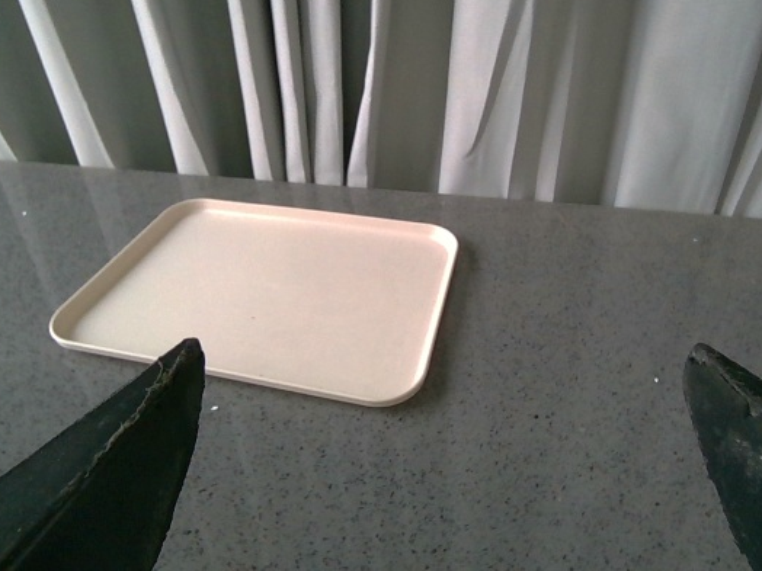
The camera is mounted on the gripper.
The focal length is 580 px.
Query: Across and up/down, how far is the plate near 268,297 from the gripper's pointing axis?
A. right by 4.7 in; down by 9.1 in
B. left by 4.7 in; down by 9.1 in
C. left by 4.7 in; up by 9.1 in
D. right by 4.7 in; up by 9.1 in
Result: B
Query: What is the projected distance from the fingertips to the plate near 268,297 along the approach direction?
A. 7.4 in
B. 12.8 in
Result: B
